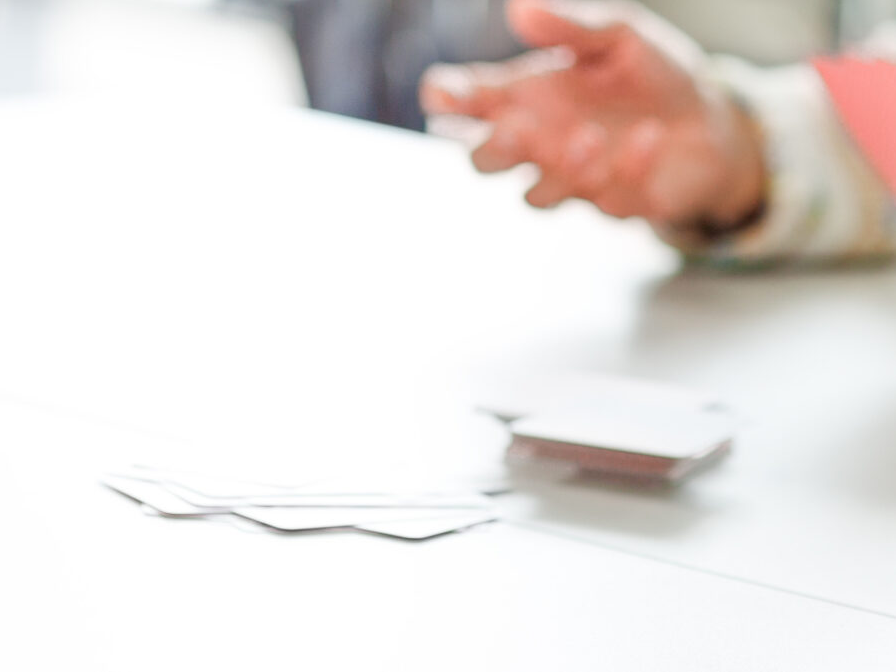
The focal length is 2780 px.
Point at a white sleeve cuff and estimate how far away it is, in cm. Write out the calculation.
Position in the image: (800, 177)
Edge pixels: (756, 67), (830, 259)
Span in the image = √((830 − 756)² + (259 − 67)²) = 206 px
Real span ≈ 8.0 cm
Distance = focal length × real span ÷ span in the image = 2780 × 8.0 ÷ 206 = 108.0 cm
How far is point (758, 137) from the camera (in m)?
1.09
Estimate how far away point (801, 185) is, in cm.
106.6
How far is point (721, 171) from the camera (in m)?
1.06
